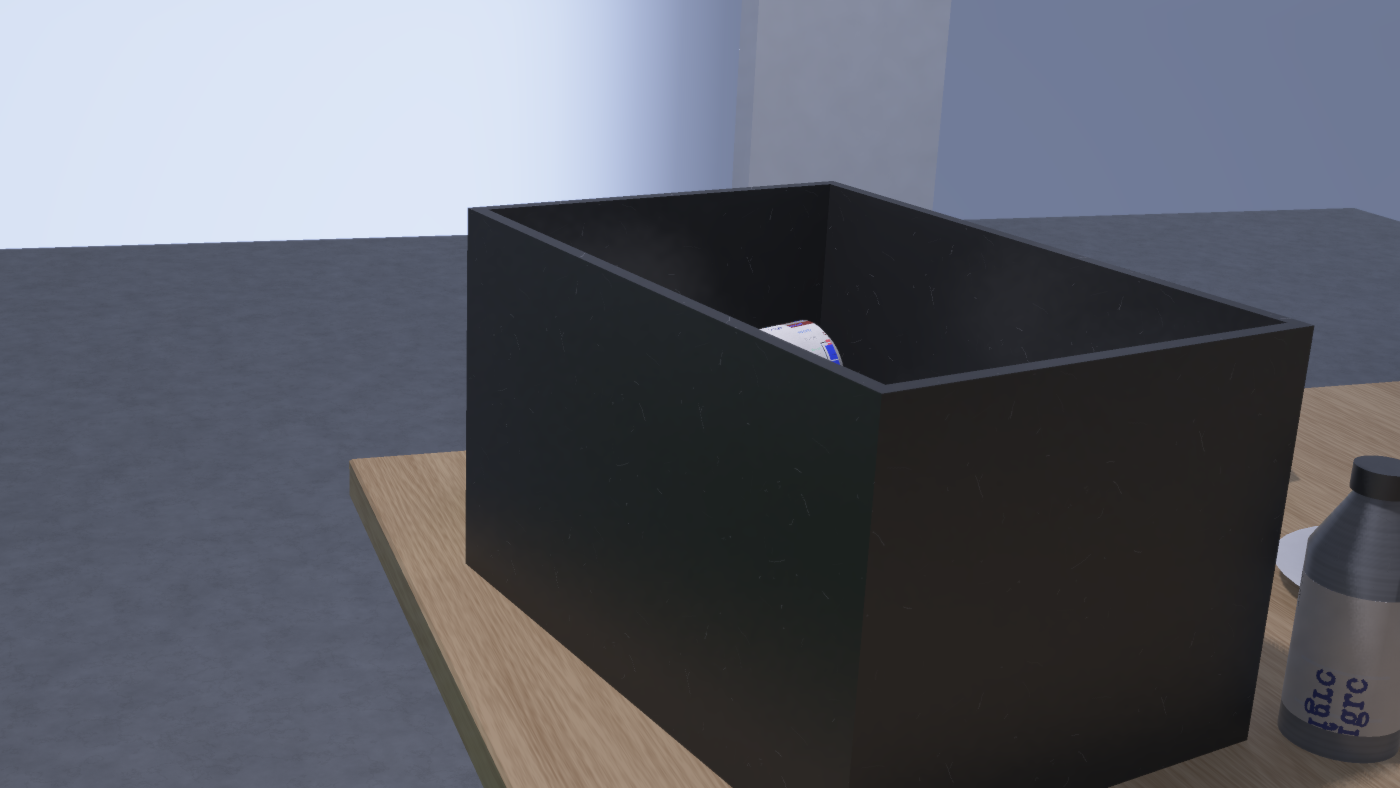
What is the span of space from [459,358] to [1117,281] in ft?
11.498

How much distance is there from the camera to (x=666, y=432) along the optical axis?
2.665 ft

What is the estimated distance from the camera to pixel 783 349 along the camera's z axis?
2.365 ft

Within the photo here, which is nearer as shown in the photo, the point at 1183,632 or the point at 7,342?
the point at 1183,632

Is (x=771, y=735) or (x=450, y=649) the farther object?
(x=450, y=649)

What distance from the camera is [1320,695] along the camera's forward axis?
0.851 m

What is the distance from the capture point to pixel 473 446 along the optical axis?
1005 mm

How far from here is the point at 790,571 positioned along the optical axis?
0.737 meters

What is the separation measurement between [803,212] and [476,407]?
25.2 cm

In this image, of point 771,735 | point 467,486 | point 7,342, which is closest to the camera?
point 771,735

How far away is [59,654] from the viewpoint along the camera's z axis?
2667 mm

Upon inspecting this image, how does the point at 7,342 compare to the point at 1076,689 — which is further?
the point at 7,342

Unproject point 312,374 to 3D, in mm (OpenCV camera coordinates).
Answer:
(-937, -47, 4114)

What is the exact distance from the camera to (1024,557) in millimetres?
739

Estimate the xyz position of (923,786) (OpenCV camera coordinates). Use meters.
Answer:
(0.098, 0.172, 0.746)

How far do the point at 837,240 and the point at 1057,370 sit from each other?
0.394 meters

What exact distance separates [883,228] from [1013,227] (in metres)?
5.280

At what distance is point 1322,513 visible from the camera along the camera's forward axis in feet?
3.902

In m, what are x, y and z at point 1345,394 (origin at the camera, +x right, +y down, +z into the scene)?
(0.558, 0.000, 1.471)

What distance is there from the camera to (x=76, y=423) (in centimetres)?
369.8

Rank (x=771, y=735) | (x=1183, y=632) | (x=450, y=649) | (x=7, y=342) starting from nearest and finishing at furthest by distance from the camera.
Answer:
(x=771, y=735)
(x=1183, y=632)
(x=450, y=649)
(x=7, y=342)

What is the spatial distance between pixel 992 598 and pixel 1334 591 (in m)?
0.210

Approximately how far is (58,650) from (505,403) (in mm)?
1982
